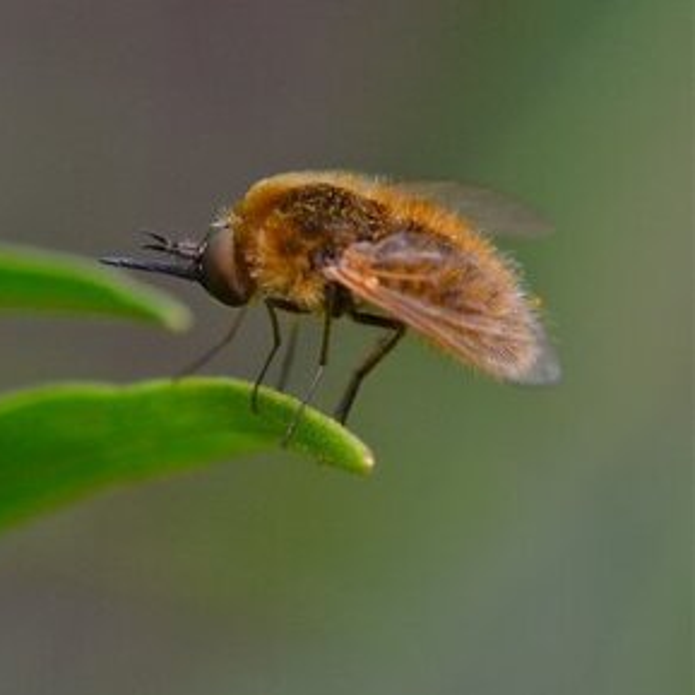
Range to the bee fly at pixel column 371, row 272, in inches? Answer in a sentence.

From the viewpoint of this photo, the bee fly at pixel column 371, row 272 is 3.4 in away.

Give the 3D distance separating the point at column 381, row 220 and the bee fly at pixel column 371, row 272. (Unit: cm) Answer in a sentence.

The direct distance between the point at column 381, row 220 and the bee fly at pixel column 371, row 272 works out to 0.3 cm.

